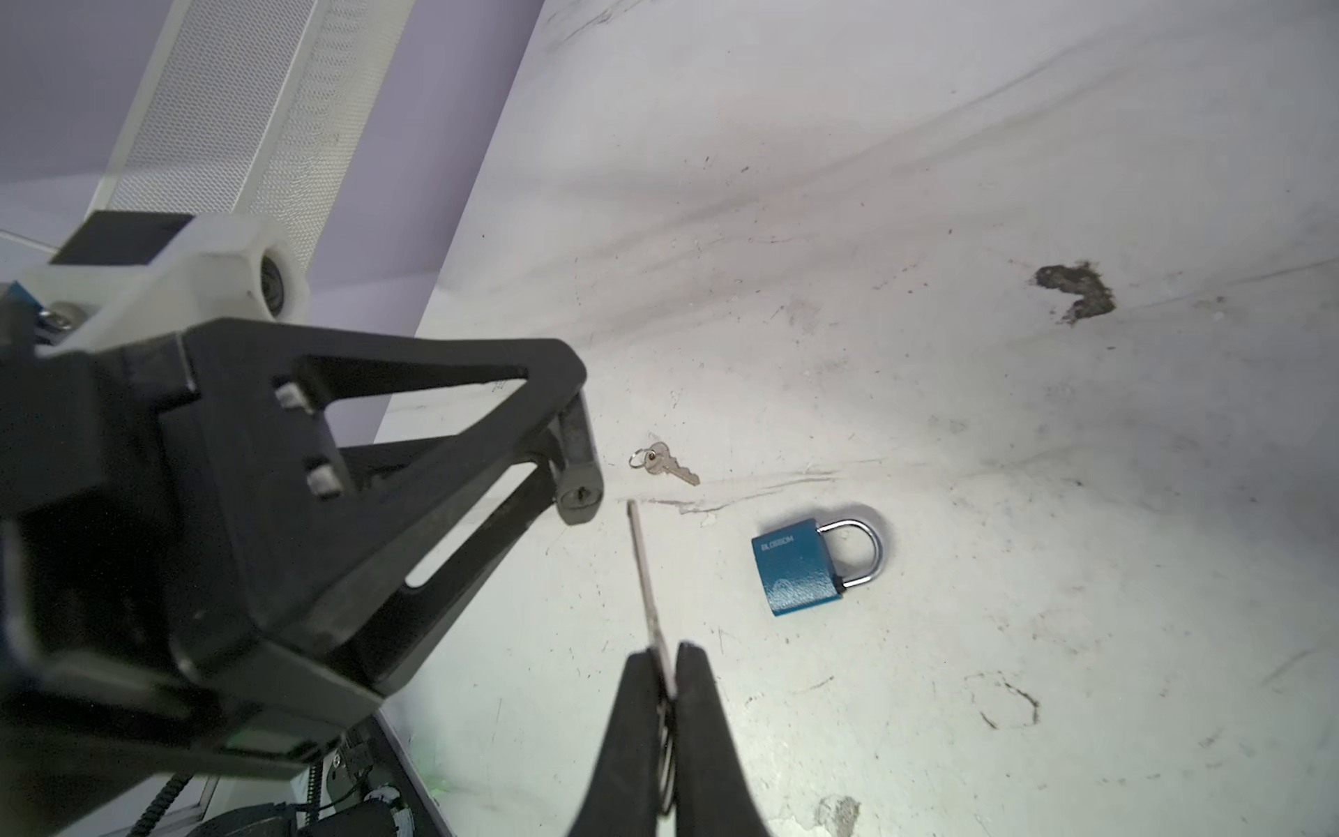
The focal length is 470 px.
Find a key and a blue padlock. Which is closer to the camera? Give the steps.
Key: at (657, 460), depth ≈ 30.7 cm
Blue padlock: at (802, 582), depth ≈ 23.0 cm
Depths: 23.0 < 30.7
Closer to the camera: blue padlock
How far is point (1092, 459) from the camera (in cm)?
19.4
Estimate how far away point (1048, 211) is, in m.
0.221
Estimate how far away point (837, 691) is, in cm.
22.5
